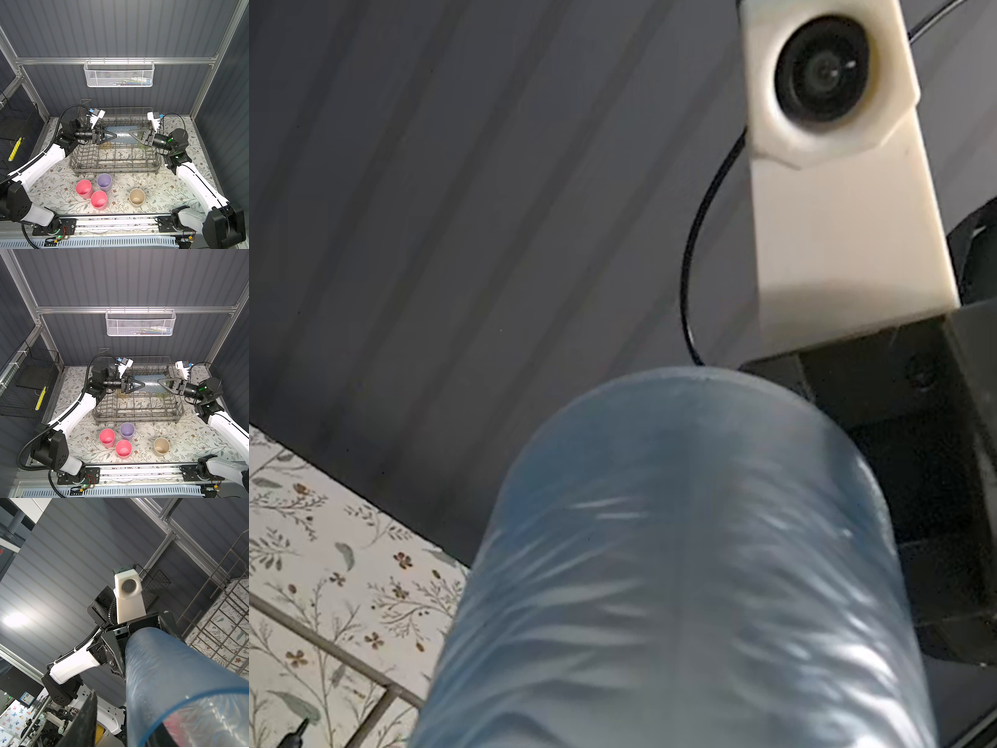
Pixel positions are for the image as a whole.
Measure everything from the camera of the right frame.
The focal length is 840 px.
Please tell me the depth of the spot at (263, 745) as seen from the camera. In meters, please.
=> It's roughly 0.473 m from the lens.
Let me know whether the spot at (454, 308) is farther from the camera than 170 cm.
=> No
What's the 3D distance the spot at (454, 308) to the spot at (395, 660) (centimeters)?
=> Straight line: 26.2 cm.
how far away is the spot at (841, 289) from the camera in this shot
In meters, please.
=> About 0.192 m from the camera.
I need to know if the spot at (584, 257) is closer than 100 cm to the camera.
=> Yes
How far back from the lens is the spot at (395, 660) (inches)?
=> Its depth is about 23.0 in.
